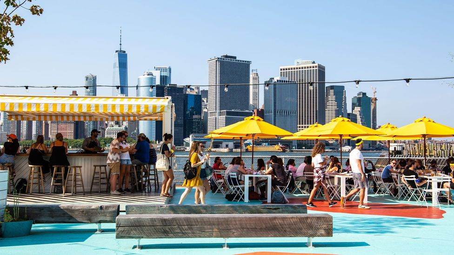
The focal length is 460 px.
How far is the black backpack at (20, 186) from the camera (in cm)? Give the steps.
Edge pixels: (21, 178), (21, 193)
Real size ≈ 36.1 cm
Apparent size = 193 - 178 = 15 px
Depth = focal length * real size / apparent size = 460 * 36.1 / 15 = 1107.1 cm
